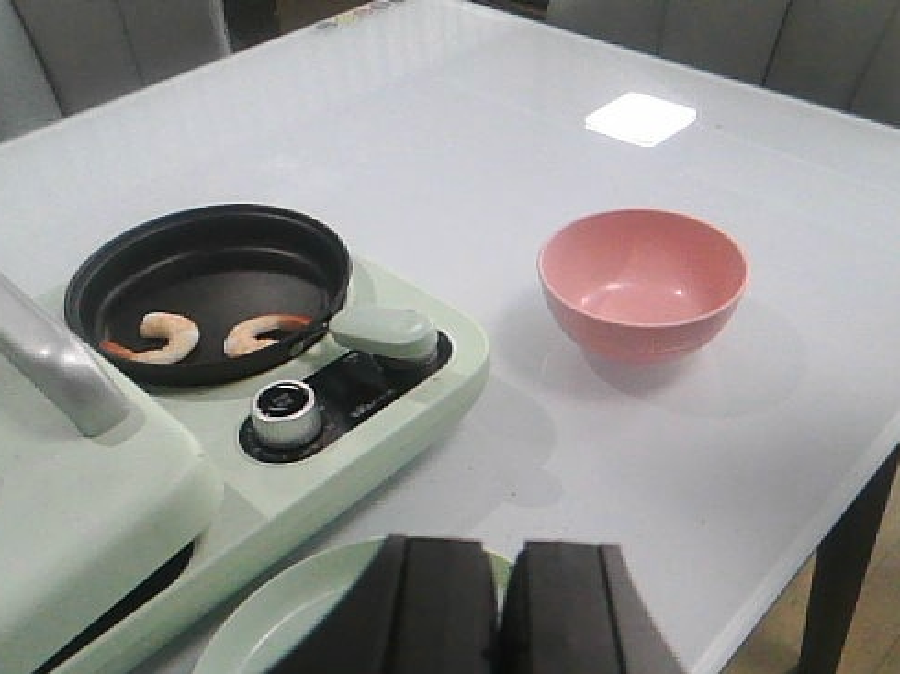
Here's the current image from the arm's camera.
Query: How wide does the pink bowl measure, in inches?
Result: 5.0 inches
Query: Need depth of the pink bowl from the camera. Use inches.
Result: 24.9 inches
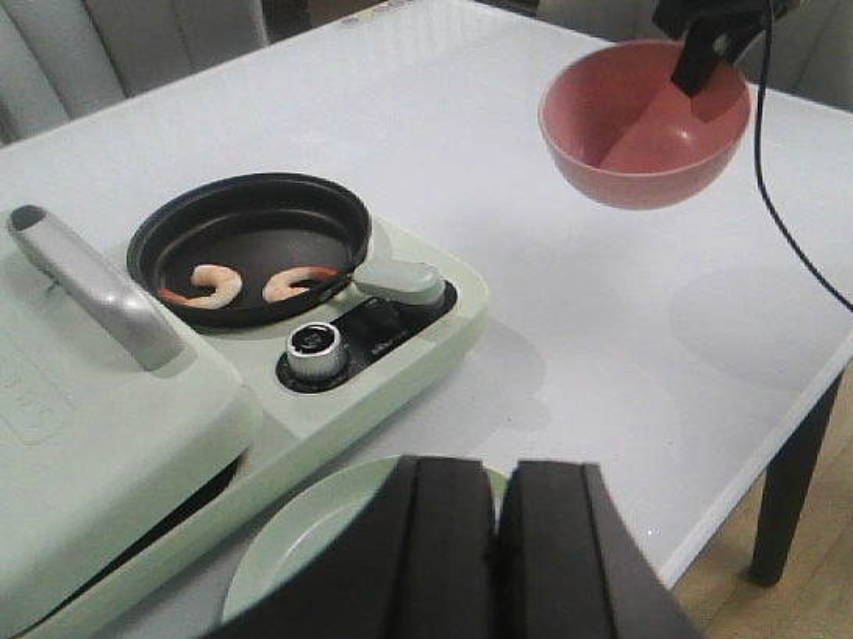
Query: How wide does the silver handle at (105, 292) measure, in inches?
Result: 0.9 inches
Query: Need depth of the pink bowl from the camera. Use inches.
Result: 21.0 inches
